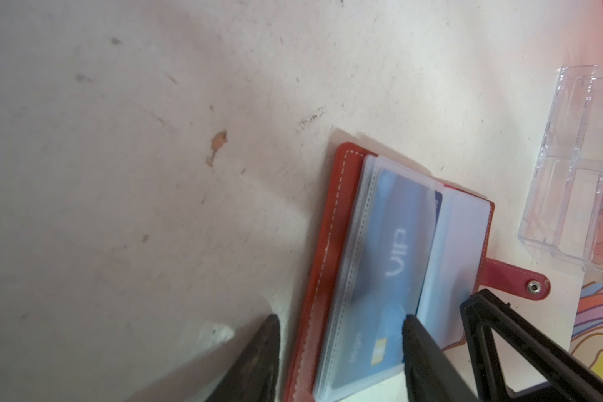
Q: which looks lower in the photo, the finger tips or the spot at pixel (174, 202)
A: The finger tips are lower in the photo.
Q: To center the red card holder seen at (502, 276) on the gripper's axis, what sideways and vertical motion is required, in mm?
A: It's 121 mm right and 56 mm down in the gripper's frame.
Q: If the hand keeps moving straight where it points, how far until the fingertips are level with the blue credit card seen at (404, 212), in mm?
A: Looks like 38 mm.
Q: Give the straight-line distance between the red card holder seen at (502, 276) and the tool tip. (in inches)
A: approx 6.1 in
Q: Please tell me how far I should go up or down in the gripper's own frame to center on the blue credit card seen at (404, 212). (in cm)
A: You'd move 2.4 cm up.
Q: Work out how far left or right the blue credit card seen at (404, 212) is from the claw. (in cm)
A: That's 2.9 cm right.
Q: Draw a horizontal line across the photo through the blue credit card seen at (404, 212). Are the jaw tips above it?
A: No.
